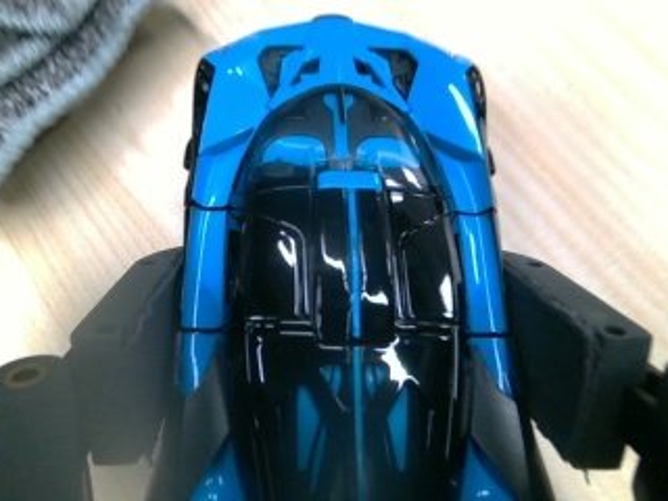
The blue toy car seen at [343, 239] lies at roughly 0.076 m from the camera.
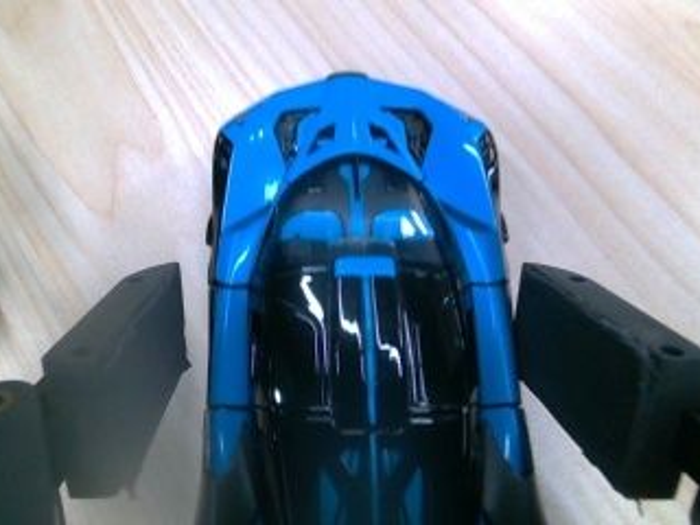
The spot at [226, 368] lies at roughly 0.075 m from the camera.
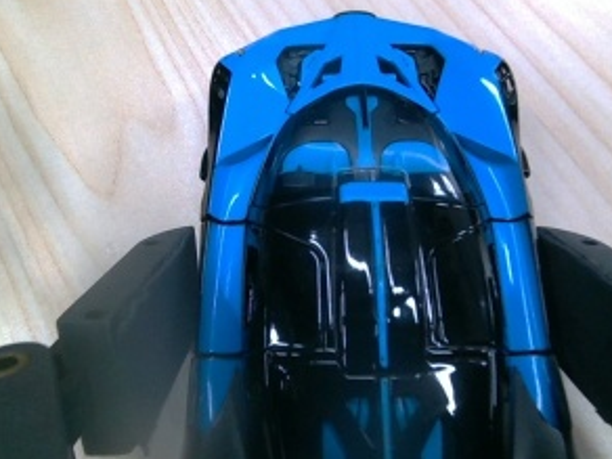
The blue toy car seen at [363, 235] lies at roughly 0.075 m from the camera.
